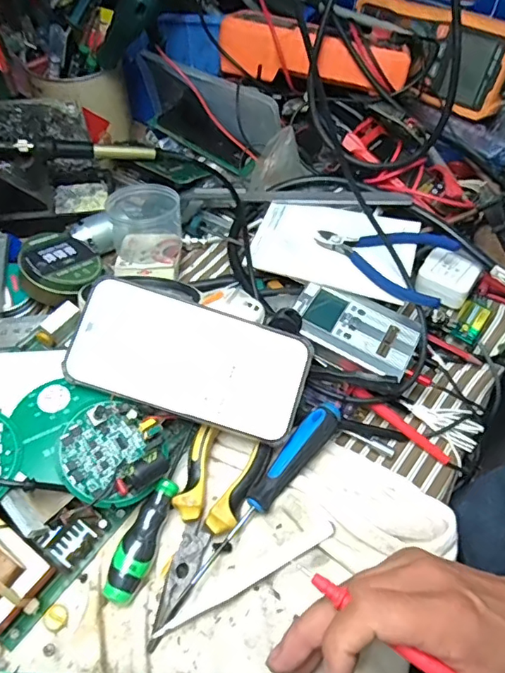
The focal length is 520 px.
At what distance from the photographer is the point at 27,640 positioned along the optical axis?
0.32 metres

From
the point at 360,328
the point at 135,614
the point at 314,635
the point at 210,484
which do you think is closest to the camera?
the point at 314,635

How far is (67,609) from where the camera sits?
32.9 cm

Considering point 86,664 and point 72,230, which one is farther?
point 72,230

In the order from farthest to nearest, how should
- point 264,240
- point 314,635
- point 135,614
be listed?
point 264,240 > point 135,614 > point 314,635

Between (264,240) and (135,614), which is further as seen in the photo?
(264,240)

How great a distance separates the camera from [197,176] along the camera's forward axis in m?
0.53

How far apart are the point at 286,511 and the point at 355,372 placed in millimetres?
115

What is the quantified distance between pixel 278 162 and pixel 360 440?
0.28m

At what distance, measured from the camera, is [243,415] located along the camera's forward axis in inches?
14.22

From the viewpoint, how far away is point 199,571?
1.091 ft

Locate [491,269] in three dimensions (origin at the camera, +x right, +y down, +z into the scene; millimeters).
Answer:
(212, -60, 461)

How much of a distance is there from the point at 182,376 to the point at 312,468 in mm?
116

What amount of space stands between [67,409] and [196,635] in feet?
0.54

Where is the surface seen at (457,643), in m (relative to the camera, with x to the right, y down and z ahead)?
(0.098, 0.146, 0.248)

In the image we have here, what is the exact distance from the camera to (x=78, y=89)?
1.672 ft

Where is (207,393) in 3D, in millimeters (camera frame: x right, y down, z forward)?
(-31, 39, 361)

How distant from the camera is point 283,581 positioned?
0.33 m

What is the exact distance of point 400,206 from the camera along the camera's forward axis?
18.73 inches

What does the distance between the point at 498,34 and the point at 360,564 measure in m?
0.49

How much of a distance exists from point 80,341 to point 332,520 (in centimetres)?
21.1

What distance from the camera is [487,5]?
51.0 centimetres
